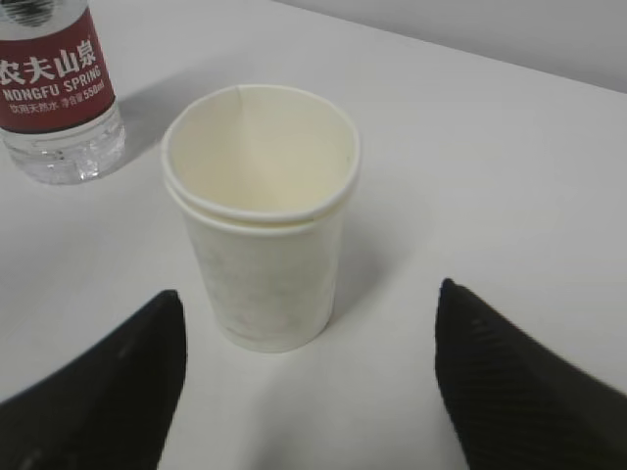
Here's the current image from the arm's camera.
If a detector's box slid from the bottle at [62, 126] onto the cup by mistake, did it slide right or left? right
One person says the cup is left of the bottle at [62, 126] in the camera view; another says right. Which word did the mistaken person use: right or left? left
